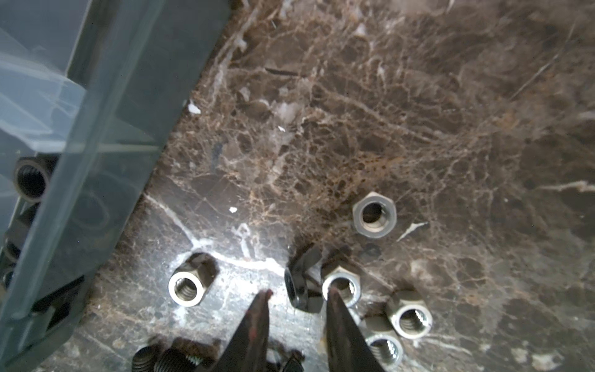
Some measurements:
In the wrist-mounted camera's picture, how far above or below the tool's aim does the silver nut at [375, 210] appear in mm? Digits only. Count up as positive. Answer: 25
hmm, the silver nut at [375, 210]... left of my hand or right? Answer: right
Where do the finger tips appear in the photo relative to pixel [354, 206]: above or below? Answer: below
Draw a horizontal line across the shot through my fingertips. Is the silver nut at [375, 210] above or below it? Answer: above
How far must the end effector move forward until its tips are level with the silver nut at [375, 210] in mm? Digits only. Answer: 35
